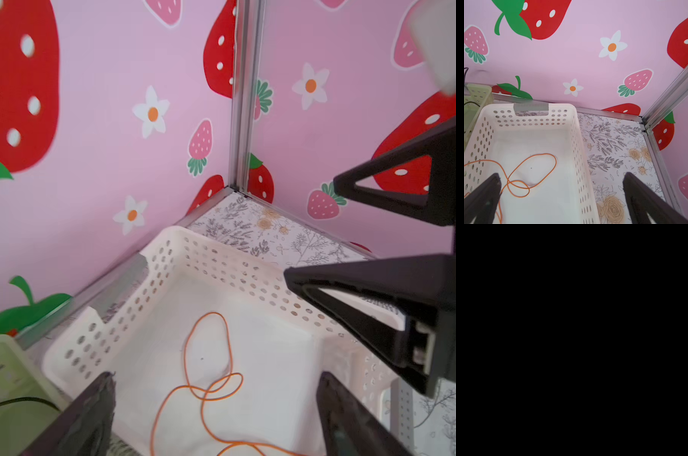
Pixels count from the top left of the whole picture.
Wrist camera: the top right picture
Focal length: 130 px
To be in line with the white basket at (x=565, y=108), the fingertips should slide 11 millimeters to the right.
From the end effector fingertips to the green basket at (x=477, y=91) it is 323 millimeters.
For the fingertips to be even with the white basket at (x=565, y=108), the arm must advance 209 millimeters.
